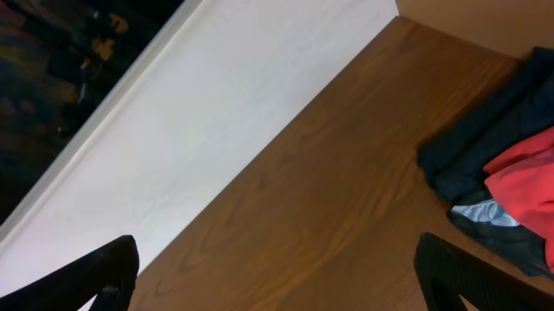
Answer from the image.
Find the coral-red garment. Give the pixel, then the depth in inches.
Answer:
(528, 187), 13.2 inches
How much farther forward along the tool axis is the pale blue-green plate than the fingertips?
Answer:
This photo doesn't show any pale blue-green plate.
